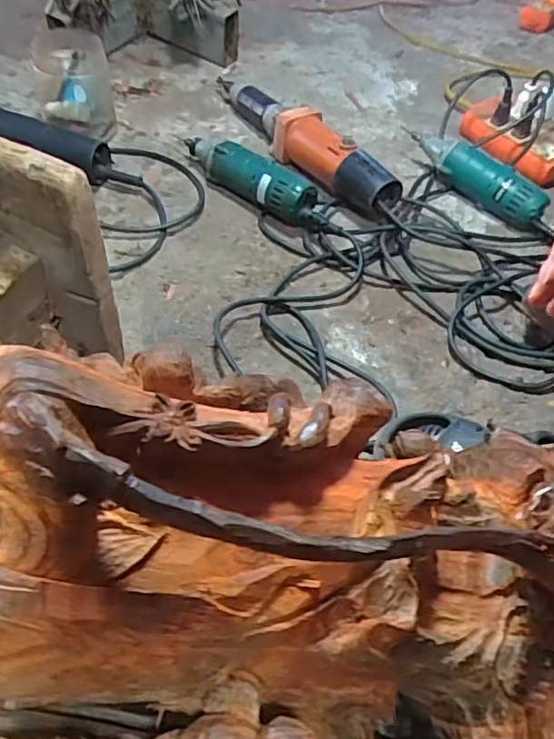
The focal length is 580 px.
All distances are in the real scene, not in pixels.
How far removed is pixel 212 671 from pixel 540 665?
5.59 inches

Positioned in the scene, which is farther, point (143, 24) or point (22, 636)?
point (143, 24)

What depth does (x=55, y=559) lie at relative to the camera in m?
0.204

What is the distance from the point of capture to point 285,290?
657 millimetres

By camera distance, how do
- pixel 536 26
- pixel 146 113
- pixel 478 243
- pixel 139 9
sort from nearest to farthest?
pixel 478 243
pixel 146 113
pixel 139 9
pixel 536 26

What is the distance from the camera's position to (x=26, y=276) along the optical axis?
409mm

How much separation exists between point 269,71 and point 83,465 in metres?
0.997

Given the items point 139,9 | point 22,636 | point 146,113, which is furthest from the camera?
point 139,9

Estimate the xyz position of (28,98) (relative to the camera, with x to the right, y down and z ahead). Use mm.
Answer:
(-377, -412, 883)

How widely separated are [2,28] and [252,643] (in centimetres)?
117.7

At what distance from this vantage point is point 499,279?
26.88 inches

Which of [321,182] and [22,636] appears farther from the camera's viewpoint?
[321,182]

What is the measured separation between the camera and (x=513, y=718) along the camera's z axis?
0.259 metres

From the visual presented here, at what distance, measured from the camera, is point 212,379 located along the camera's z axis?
0.568 m

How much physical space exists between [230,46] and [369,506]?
0.974m

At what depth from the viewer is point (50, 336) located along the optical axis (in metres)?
0.306

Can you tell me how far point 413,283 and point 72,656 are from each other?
22.53 inches

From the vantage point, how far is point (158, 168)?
791 millimetres

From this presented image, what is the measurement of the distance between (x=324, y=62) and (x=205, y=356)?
72.4 cm

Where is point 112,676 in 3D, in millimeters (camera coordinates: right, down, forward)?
(-58, 108, 204)

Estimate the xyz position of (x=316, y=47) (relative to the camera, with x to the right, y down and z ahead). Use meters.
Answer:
(0.073, -0.596, 1.077)

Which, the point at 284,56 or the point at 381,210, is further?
the point at 284,56

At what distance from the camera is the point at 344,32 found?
1.128 m
